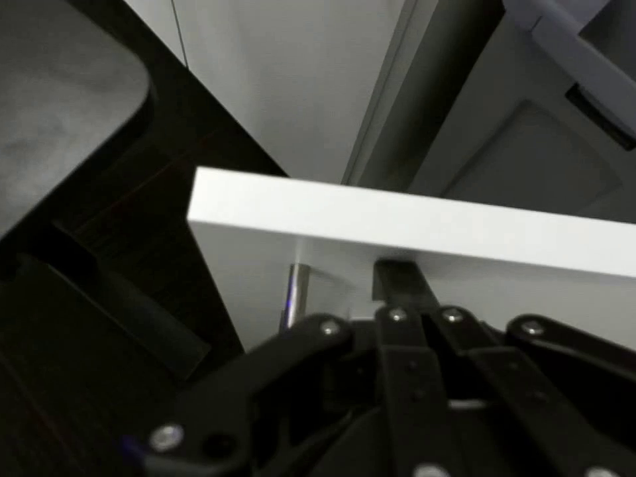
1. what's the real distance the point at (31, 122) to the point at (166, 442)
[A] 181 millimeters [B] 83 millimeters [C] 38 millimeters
[A]
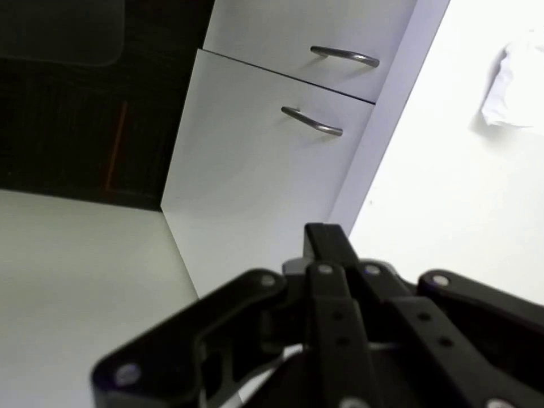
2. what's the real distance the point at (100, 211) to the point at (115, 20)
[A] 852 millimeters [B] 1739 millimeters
[A]
